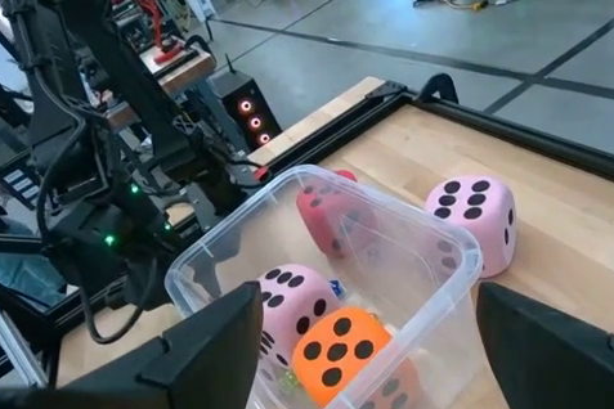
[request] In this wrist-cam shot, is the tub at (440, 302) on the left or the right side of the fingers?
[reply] Right
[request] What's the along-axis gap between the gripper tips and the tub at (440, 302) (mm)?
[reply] 133 millimeters
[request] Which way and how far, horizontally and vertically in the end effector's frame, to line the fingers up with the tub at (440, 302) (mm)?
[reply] Right: 54 millimeters, then down: 78 millimeters
